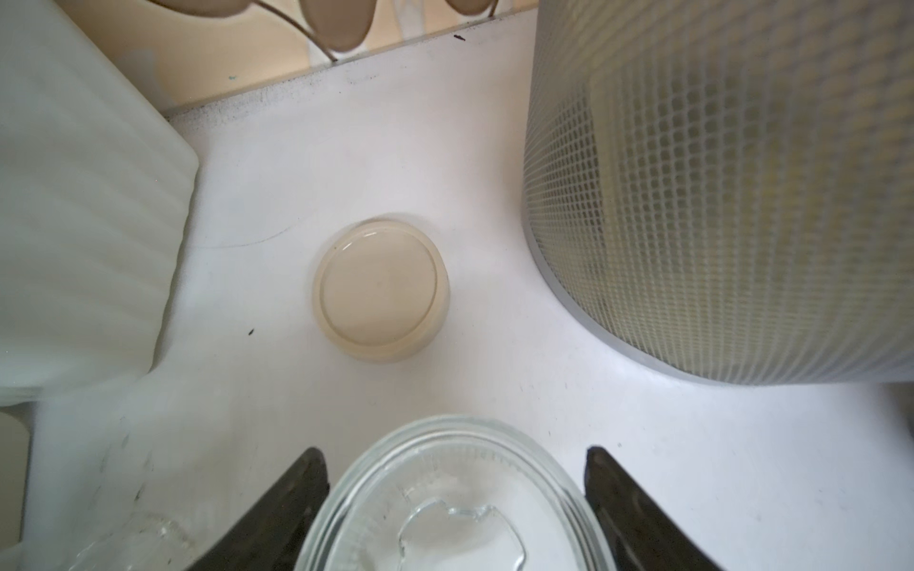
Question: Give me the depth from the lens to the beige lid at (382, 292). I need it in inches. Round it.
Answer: I'd estimate 8in.

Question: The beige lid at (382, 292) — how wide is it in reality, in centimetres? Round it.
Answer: I'd put it at 9cm.

